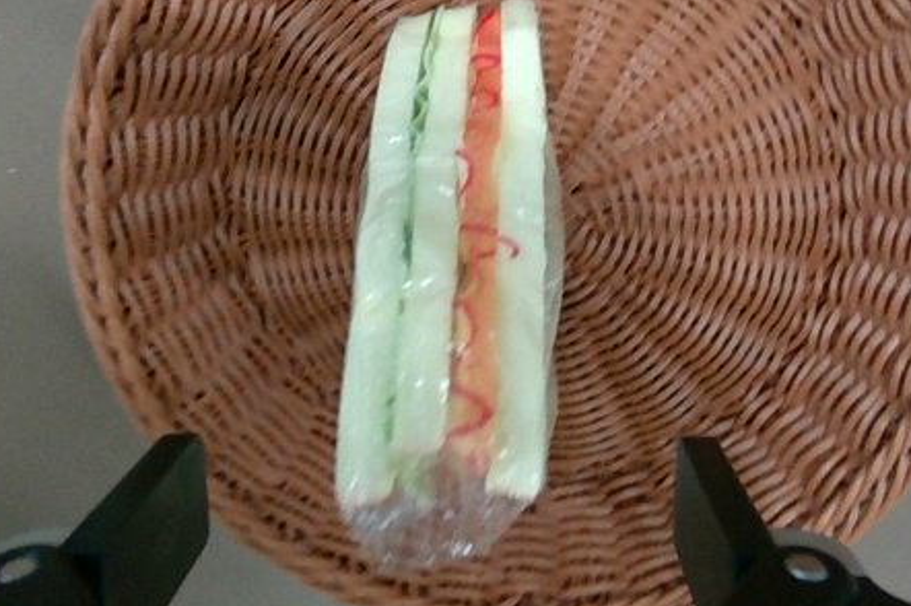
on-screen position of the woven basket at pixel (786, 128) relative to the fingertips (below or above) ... Above.
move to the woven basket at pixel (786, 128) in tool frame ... 4.2 inches right, 2.2 inches up, 4.6 inches forward.
